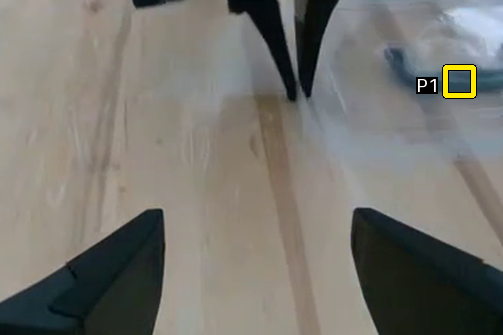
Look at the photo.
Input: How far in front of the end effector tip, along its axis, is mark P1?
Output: roughly 21.8cm
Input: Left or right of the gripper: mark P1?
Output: right
